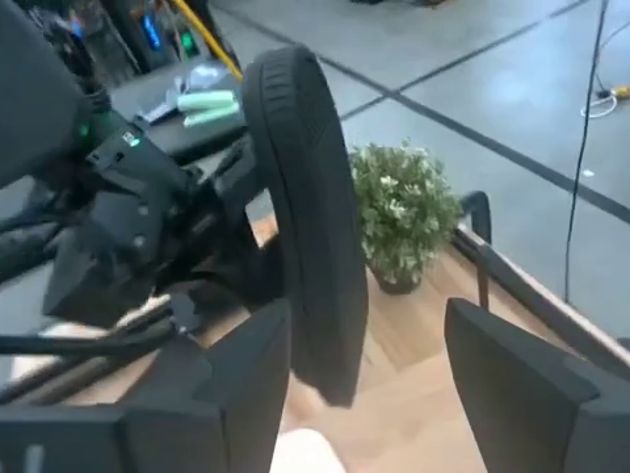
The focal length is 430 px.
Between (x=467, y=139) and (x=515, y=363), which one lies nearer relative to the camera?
(x=515, y=363)

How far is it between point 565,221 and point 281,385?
6.333 feet

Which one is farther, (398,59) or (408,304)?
(398,59)

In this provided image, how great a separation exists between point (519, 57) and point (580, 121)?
0.981 metres

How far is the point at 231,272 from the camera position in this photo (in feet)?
0.865

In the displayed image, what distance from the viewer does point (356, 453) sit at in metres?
0.419

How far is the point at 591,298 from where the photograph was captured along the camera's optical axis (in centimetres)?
142.1

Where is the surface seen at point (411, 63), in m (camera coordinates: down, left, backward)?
(-1.347, -0.755, -3.281)

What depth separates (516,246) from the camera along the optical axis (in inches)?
66.40

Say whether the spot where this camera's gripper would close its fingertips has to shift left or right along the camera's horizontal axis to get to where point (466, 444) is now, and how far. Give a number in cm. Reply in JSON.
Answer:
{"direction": "right", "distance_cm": 12.9}

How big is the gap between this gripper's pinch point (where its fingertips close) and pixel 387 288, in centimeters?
51.3

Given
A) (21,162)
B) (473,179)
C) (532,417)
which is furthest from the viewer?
(473,179)

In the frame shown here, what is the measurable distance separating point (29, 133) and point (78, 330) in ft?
2.284

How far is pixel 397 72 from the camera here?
3.238 metres

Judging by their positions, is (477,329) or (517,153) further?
(517,153)

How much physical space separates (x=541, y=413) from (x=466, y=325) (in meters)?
0.027

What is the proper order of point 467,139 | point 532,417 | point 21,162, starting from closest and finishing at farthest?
1. point 532,417
2. point 21,162
3. point 467,139

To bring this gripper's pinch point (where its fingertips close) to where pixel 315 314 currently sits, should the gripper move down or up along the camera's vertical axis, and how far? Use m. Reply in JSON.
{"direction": "down", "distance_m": 0.026}

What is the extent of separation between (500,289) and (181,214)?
0.456 meters

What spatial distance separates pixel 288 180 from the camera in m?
0.215

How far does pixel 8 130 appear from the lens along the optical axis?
0.164 metres

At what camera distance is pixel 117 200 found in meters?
0.228

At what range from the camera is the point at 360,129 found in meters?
2.794

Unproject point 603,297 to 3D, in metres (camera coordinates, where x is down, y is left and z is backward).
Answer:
(0.212, -1.000, -1.412)

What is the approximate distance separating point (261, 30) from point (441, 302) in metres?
4.950

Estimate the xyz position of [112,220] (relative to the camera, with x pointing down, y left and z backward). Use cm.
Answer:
(-0.8, 10.2, -21.8)

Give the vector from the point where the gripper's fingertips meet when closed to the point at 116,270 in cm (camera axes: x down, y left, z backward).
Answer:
(-0.3, 11.1, -9.8)
